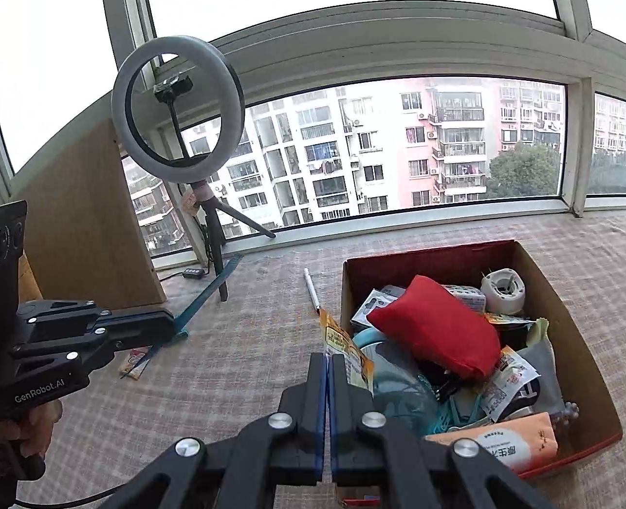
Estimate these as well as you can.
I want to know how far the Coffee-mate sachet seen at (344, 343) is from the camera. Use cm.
Looks like 13.6 cm.
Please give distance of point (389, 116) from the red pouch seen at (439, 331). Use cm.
Somewhere around 44.1 cm.
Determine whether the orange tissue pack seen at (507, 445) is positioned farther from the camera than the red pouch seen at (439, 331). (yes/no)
no
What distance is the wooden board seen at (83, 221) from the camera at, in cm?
About 53.9 cm.
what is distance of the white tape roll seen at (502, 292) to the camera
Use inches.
12.7 in.
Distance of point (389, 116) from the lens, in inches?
20.6 in or so.
